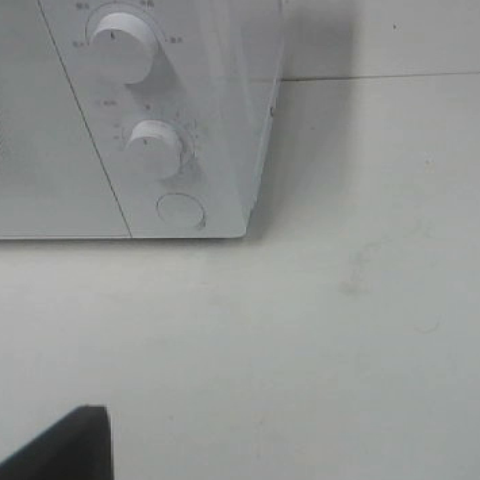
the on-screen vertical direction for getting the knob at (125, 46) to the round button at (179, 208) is down
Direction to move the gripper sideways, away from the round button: right.
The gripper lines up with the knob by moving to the left.
